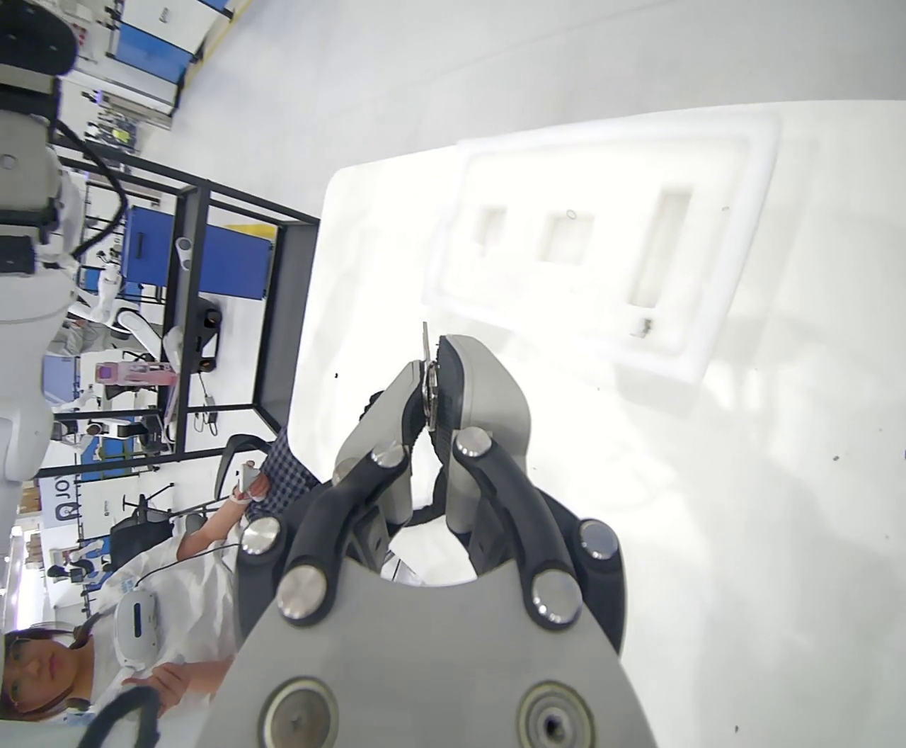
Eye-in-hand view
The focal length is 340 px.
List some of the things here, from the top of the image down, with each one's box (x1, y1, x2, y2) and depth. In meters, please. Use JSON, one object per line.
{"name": "white foam tray", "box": [423, 113, 779, 382], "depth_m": 0.290}
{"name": "black metal frame", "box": [36, 144, 319, 478], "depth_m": 0.857}

